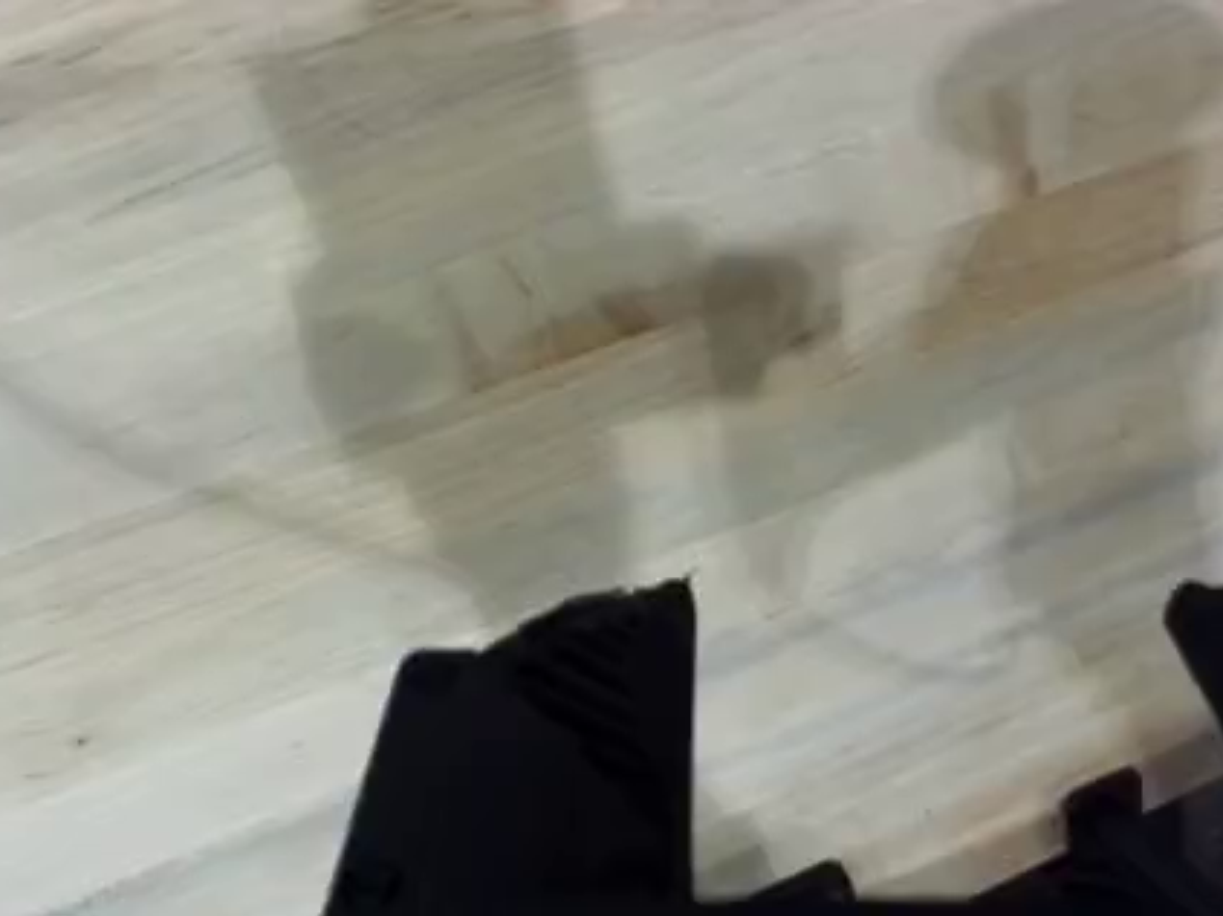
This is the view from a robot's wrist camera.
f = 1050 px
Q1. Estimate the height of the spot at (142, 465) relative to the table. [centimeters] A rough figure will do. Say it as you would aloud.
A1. Zero centimetres

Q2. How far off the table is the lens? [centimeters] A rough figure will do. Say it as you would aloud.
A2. Thirty-eight centimetres

